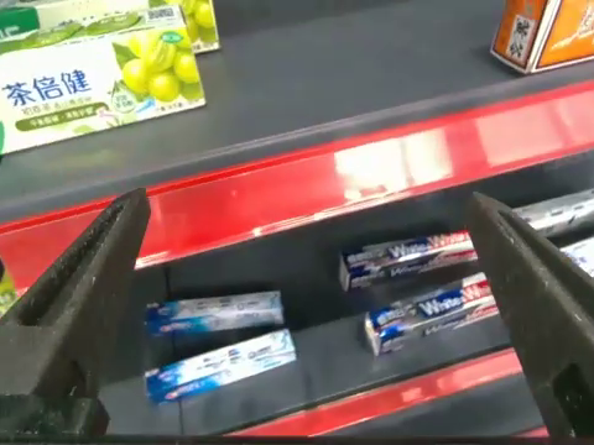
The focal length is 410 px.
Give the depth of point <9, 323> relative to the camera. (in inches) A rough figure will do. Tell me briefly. Roughly 3 inches from the viewpoint.
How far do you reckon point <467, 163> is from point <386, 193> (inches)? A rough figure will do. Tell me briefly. Straight line: 2 inches.
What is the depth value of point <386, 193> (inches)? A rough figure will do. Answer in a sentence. It's about 9 inches away.
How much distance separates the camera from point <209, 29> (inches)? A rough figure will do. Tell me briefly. About 11 inches from the camera.
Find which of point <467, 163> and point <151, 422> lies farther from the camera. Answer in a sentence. The farther one is point <151, 422>.
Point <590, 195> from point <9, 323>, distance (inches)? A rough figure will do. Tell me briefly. 36 inches
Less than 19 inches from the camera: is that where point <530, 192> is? no
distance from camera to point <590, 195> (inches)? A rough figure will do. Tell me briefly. Looks like 30 inches.
